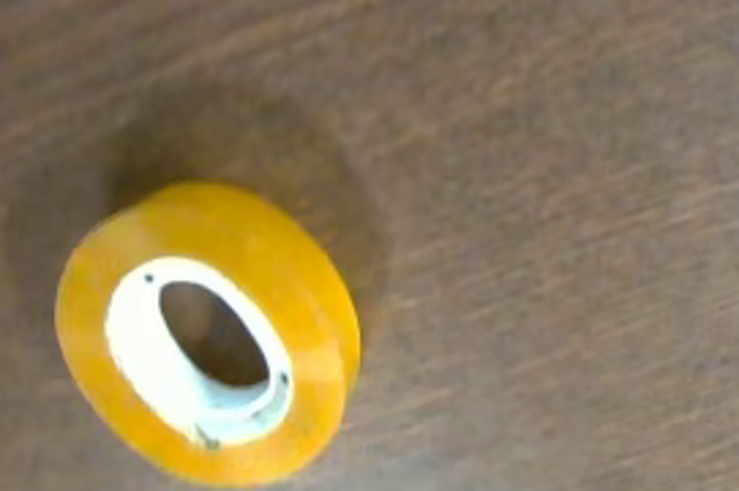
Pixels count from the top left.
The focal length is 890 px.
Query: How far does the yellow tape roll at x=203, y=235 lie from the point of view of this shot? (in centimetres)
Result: 15.7 centimetres
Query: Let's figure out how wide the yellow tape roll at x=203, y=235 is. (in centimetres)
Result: 5.3 centimetres
